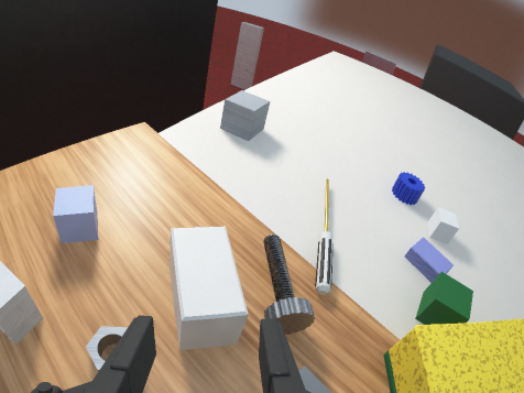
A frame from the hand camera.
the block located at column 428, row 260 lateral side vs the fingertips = Right.
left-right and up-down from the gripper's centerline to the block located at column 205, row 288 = Left by 0.1 inches, up by 0.3 inches.
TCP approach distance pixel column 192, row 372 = 1.2 inches.
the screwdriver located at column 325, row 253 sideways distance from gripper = Right by 3.0 inches.
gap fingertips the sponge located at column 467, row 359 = 5.9 inches.
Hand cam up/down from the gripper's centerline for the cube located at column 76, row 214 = Up.
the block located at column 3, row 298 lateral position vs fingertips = Left by 4.2 inches.
